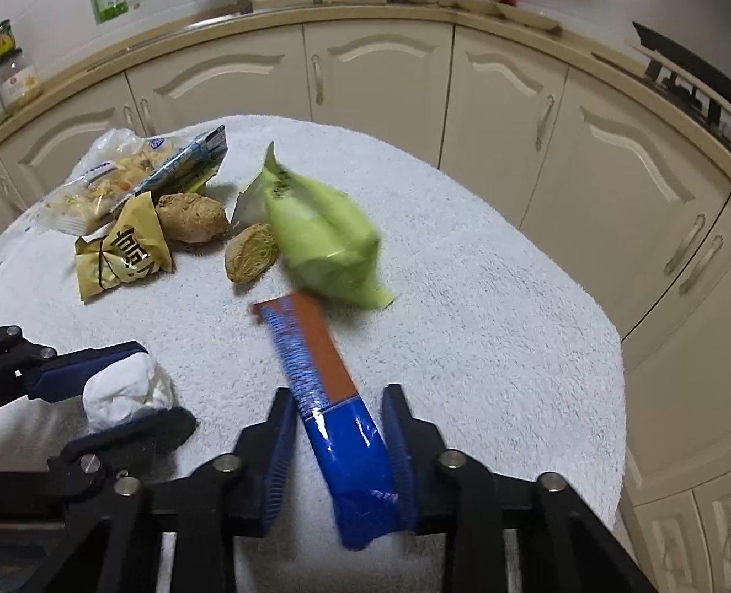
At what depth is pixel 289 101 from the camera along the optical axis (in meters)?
0.735

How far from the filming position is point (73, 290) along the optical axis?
155 millimetres

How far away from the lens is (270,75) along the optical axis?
662mm

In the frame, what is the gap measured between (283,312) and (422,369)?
6.1 cm

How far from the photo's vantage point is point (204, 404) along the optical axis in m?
0.118

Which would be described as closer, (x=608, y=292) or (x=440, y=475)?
(x=440, y=475)

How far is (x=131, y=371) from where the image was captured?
9.6 cm

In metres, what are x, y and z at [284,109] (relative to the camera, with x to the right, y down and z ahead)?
(-0.193, -0.472, 0.745)

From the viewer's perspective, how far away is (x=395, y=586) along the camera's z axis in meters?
0.079

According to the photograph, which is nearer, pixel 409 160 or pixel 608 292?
pixel 409 160

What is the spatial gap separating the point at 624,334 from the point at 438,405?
2.313ft

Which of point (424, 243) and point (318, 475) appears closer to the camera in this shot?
point (318, 475)

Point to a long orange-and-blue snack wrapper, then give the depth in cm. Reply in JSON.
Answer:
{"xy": [315, 354], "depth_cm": 12.5}

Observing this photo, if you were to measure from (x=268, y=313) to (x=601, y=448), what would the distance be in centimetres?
14.7

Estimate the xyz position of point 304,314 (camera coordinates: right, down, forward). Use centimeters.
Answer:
(-2.5, 0.7, 13.8)

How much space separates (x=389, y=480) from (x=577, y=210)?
734 millimetres

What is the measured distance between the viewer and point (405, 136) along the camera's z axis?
0.937 meters

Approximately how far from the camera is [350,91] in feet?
2.526
